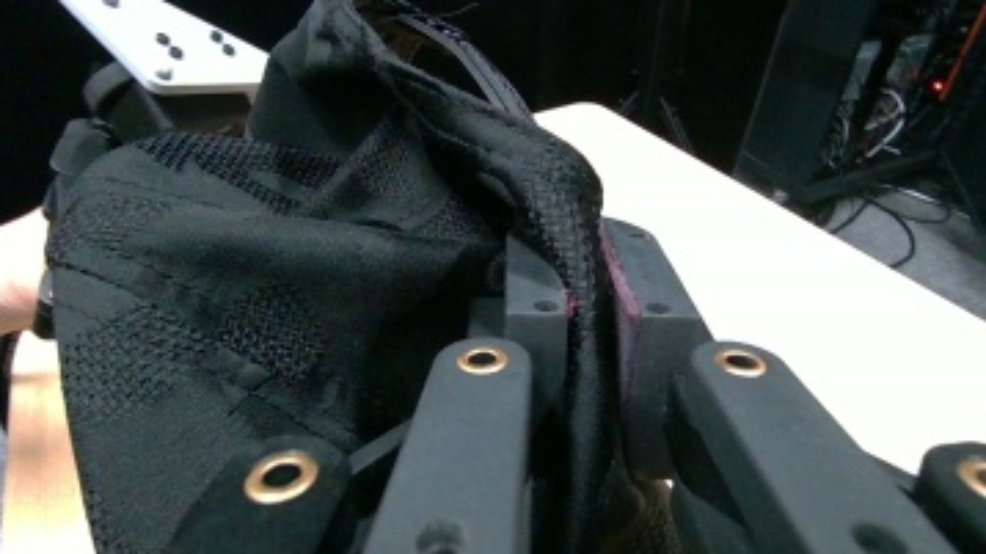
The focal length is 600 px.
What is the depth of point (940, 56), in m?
1.538
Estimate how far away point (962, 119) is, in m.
1.618
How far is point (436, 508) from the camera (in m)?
0.051
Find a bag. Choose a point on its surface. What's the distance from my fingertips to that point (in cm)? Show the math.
Where the fingertips would meet: at (570, 267), depth: about 11.0 cm
Bag: at (274, 257), depth: about 9.5 cm
Ahead = object depth - fingertip depth = 9.5 - 11.0 = -1.5 cm
Right of the fingertips: about -4.9 cm
Down from the fingertips: about -0.2 cm
Straight-line distance = sqrt(ahead^2 + right^2 + down^2) = sqrt((-1.5)^2 + (-4.9)^2 + (-0.2)^2) = 5.1 cm
